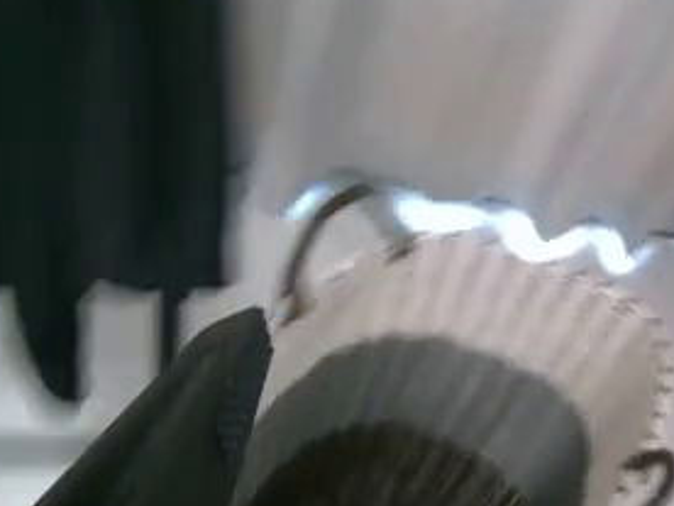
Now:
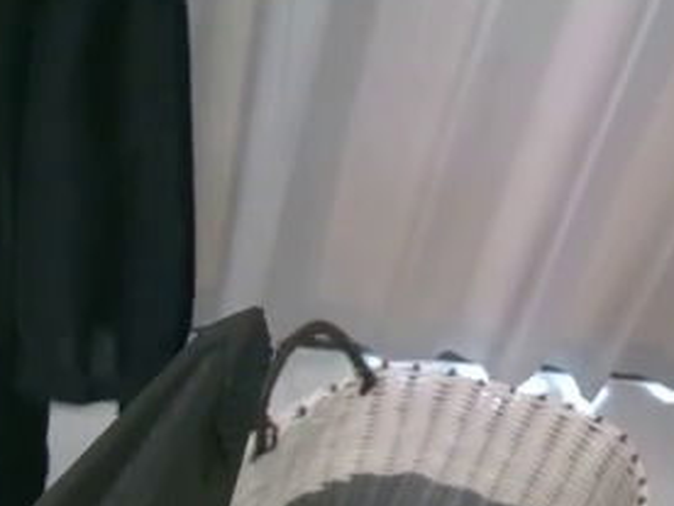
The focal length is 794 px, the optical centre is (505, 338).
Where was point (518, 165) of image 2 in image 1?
[577, 7]
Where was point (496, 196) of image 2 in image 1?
[551, 40]
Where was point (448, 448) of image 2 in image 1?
[478, 317]
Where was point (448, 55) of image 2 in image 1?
out of view
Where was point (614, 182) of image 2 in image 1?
out of view
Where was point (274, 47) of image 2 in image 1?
out of view
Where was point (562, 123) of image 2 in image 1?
out of view
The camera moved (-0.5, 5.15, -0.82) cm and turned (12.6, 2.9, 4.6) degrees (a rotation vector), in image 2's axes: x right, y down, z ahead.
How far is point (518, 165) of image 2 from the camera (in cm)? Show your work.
Same point in image 1: (577, 7)
Lens distortion: small
With the camera's turn undone = (577, 7) rotated by (-12.6, -2.9, -4.6) degrees = (515, 195)
Parallax in y = 195 - 165 = 30 px
Pixels from centre = 195 - 338 = -143 px
Depth = (focal length * move down - pixels from centre * move ahead) / parallax = (794 * 5.15 - (-143) * (-0.82)) / 30 = (4089.1 - 117.26) / 30 = 3971.84 / 30 = 132.4 cm
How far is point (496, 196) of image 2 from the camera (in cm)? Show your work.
Same point in image 1: (551, 40)
Lens distortion: small
With the camera's turn undone = (551, 40) rotated by (-12.6, -2.9, -4.6) degrees = (493, 226)
Parallax in y = 226 - 196 = 30 px
Pixels from centre = 226 - 338 = -112 px
Depth = (focal length * move down - pixels from centre * move ahead) / parallax = (794 * 5.15 - (-112) * (-0.82)) / 30 = (4089.1 - 91.84) / 30 = 3997.26 / 30 = 133.2 cm
